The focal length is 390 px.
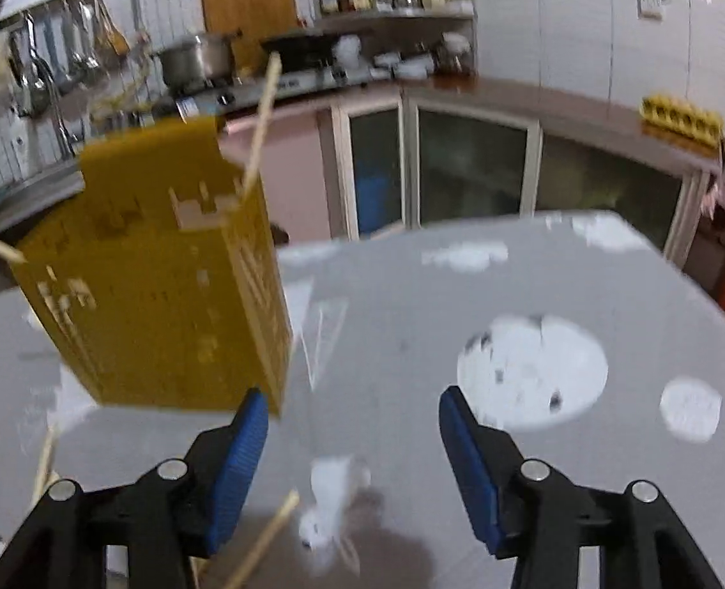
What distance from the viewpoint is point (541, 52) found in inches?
52.39

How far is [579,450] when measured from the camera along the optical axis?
19.2 cm

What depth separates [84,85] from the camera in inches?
38.53

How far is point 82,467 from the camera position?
192mm

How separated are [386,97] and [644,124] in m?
0.900

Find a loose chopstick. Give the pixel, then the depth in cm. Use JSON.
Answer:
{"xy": [255, 556], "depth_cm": 16.0}

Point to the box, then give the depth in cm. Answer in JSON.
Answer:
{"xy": [159, 306], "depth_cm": 18.2}

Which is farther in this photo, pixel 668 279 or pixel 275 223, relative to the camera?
pixel 275 223

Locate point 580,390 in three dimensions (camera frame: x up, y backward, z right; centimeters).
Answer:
(-6.3, -22.7, 14.4)

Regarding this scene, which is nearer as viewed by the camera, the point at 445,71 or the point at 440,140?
the point at 440,140

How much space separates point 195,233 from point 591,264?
0.342m

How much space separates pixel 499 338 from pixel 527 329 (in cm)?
2.6

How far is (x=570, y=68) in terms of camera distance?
1.272 m

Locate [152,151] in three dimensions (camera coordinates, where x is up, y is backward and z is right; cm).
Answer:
(8.7, -20.5, -12.7)

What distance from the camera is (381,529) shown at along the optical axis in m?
0.171

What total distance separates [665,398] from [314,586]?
0.821ft

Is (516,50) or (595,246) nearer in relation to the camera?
(595,246)

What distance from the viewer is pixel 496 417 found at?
21.9 centimetres

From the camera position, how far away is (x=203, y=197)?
22.5 centimetres
